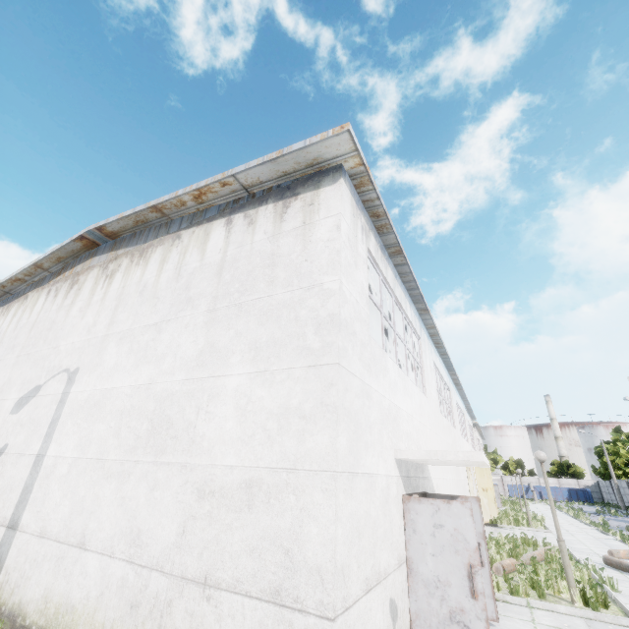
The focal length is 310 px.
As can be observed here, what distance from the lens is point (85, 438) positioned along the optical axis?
6.29 m

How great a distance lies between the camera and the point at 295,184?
6547mm

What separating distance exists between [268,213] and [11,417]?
8.55 metres

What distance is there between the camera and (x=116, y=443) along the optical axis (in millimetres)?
5789

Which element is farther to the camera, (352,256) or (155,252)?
(155,252)

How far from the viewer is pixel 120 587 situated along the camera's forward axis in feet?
14.6

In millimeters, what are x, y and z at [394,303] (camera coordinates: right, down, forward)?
(2232, -315, 8766)

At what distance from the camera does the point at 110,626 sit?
428 cm

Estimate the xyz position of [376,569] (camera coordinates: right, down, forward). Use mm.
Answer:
(854, 3491, 4305)

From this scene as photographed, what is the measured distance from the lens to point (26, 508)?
625 centimetres

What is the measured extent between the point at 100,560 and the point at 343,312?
534cm

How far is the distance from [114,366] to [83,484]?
2.28 metres

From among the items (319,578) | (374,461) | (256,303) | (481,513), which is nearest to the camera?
(319,578)

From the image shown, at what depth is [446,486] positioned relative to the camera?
10703 mm

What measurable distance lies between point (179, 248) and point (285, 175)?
10.5ft

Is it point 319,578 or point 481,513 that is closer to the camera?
point 319,578

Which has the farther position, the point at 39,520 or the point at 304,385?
the point at 39,520

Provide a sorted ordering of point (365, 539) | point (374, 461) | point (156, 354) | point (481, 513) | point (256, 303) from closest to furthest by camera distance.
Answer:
point (365, 539)
point (374, 461)
point (256, 303)
point (156, 354)
point (481, 513)

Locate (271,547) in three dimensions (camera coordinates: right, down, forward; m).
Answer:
(-0.50, 2.75, 3.71)

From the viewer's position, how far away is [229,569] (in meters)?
3.84

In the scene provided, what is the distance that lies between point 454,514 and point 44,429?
8.76m

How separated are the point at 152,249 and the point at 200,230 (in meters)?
1.77

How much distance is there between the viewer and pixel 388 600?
14.7 ft
